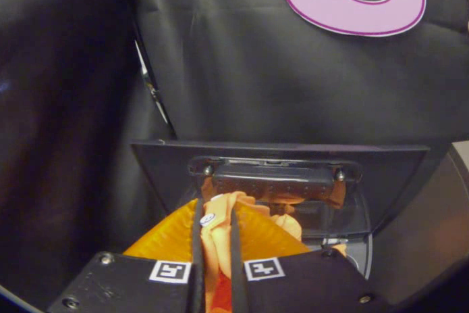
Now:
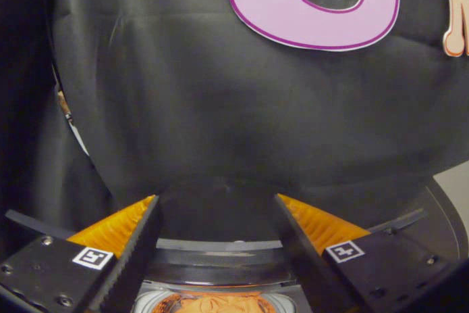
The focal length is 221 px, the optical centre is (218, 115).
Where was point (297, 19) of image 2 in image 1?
[341, 10]
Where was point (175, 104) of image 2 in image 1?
[251, 76]
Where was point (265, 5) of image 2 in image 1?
[313, 3]
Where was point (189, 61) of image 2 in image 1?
[261, 44]
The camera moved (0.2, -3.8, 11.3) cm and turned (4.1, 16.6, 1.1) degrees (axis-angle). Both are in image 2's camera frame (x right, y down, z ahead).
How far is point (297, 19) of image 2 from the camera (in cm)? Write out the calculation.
Match in image 1: (341, 10)
Lens distortion: too large to triangulate
Depth by eye ≈ 24.9 cm
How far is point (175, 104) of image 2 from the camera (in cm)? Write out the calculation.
Match in image 1: (251, 76)
Lens distortion: too large to triangulate
Depth by eye ≈ 31.7 cm
